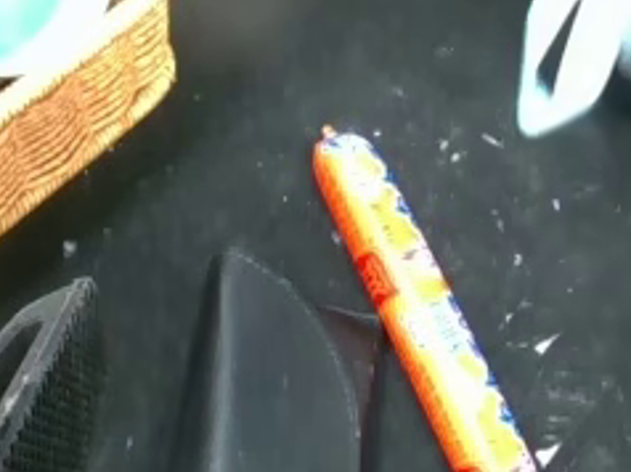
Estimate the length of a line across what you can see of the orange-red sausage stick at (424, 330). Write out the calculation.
Actual size ≈ 2.9 cm
Edge pixels: (393, 345), (463, 313)
Size in pixels = √((463 − 393)² + (345 − 313)²) = 77 px
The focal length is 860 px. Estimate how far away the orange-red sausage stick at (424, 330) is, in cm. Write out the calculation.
Distance = focal length × actual size ÷ size in pixels = 860 × 2.9 ÷ 77 = 32.4 cm
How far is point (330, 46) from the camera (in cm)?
38.3
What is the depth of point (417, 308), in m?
0.321
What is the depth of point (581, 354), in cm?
35.1
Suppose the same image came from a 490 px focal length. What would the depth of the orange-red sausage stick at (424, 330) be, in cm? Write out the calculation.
Distance = focal length × actual size ÷ size in pixels = 490 × 2.9 ÷ 77 = 18.5 cm
